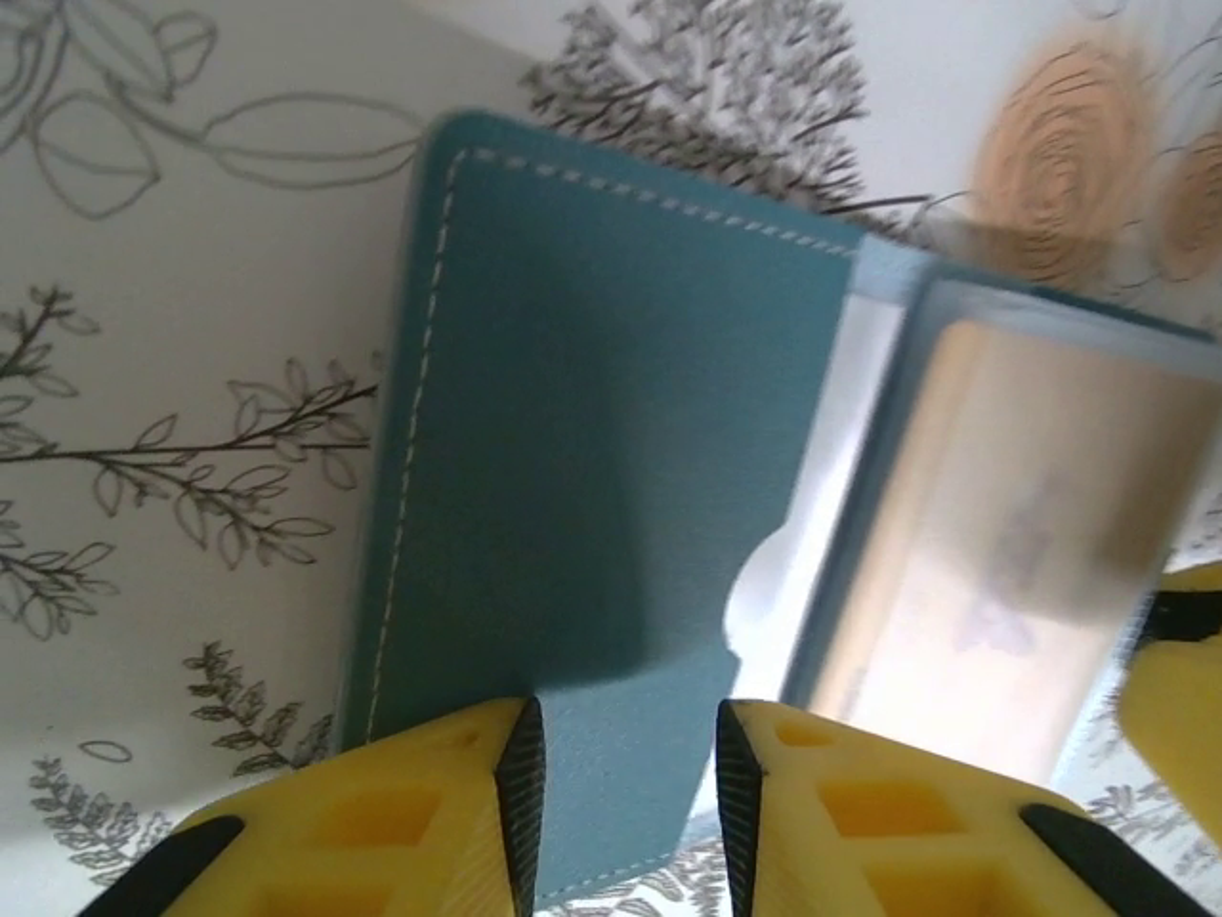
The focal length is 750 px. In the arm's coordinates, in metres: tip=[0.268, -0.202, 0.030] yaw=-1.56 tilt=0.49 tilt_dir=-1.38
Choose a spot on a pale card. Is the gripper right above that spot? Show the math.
Pale card: at (1012, 537)
Spot straight below the gripper: (601, 693)
Gap right in the image ≈ 0.066 m
Gap up in the image ≈ 0.012 m
Image right, in the arm's axes = (cos(yaw), sin(yaw)) = (cos(-1.56), sin(-1.56)) = (0.011, -1.000)
Image up, in the arm's axes = (-sin(yaw), cos(yaw)) = (1.000, 0.011)
Move = gap right × image right + gap up × image up = 0.066 × (0.011, -1.000) + 0.012 × (1.000, 0.011) = (0.013, -0.066) m
Target = tip + move = (0.268, -0.202) + (0.013, -0.066) = (0.281, -0.268) m
Distance to move = √(0.013² + (-0.066)²) = 0.067 m
Lined up (within 0.02 m)? 0.067 ≥ 0.02, so no
